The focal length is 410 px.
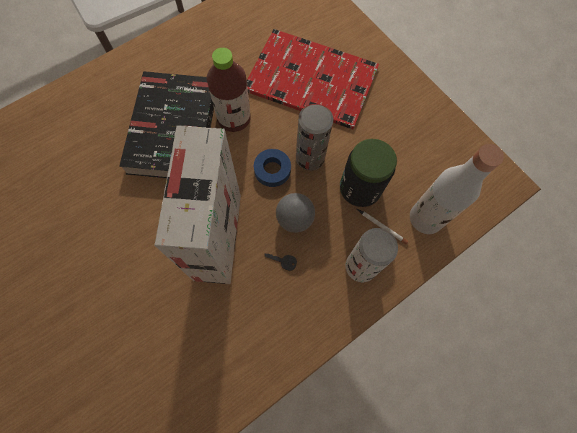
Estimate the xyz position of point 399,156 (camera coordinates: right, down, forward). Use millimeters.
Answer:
(203, -110, 753)

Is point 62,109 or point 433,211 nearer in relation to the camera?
point 433,211

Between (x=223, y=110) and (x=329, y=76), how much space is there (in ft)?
0.758

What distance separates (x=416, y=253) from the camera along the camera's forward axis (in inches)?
27.27

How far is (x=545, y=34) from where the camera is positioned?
6.305 feet

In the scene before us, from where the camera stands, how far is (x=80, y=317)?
648 mm

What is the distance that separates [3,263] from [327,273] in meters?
0.529

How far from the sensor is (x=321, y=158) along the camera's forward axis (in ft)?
2.301

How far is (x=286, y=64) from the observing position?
0.803 m

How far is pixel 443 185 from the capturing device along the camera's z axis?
57.5cm

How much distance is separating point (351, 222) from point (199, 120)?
1.061ft

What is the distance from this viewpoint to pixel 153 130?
0.724m

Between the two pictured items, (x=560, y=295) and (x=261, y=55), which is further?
(x=560, y=295)

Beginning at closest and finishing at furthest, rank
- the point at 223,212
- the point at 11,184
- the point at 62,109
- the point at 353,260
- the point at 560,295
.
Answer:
the point at 223,212, the point at 353,260, the point at 11,184, the point at 62,109, the point at 560,295

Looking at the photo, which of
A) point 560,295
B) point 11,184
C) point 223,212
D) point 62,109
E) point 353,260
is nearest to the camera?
point 223,212

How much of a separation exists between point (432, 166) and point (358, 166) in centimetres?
20.4

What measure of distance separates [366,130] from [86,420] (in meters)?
0.655

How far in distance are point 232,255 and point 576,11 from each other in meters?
2.218

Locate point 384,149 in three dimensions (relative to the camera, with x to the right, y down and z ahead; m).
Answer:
(0.145, -0.101, 0.627)

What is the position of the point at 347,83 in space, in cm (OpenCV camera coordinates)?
(11.3, -25.5, 79.1)

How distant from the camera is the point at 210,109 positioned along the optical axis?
2.472 ft

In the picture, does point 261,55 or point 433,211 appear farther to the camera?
point 261,55

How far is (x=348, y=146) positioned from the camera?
757 millimetres
